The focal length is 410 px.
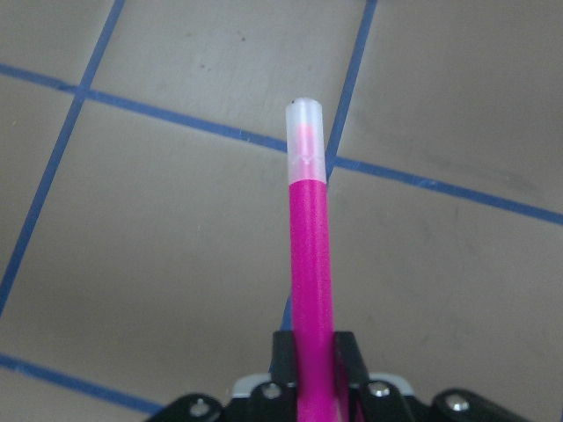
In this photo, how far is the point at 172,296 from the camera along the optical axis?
0.35 metres

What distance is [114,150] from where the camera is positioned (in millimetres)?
373

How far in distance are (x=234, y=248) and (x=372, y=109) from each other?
0.18 meters

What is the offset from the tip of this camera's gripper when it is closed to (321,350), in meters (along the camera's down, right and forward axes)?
(-0.006, 0.002, -0.010)

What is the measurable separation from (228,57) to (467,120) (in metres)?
0.23

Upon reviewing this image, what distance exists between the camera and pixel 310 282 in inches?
6.20

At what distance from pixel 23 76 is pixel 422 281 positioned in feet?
1.36

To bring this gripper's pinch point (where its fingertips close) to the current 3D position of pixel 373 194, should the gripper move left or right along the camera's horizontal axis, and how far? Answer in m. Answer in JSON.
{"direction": "right", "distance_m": 0.068}

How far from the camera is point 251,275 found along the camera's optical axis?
1.152ft

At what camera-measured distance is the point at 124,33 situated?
395 millimetres

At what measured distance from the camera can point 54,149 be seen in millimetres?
373

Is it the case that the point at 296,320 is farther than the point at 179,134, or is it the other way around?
the point at 179,134

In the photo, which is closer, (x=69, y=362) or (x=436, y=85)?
(x=69, y=362)

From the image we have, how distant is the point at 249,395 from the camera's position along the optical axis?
0.374 ft

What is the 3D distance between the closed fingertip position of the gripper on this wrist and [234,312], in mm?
195

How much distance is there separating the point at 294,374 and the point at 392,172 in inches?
10.78

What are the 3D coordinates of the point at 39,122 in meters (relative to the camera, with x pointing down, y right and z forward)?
(-0.082, -0.226, 0.378)

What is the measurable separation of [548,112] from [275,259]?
11.32 inches

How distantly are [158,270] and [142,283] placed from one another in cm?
1.8

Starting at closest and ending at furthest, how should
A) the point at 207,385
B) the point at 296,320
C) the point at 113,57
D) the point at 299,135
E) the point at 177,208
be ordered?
the point at 296,320 < the point at 299,135 < the point at 207,385 < the point at 177,208 < the point at 113,57

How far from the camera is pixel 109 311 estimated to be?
1.134 ft

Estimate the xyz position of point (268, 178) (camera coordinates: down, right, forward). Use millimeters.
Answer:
(-30, -13, 367)

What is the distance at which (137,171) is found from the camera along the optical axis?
1.210ft

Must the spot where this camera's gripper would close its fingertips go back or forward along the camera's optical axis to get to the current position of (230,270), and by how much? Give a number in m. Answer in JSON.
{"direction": "forward", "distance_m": 0.192}

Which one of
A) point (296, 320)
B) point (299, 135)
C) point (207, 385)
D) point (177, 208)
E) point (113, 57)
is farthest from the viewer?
point (113, 57)

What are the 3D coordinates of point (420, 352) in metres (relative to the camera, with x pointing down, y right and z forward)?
(0.118, 0.113, 0.339)
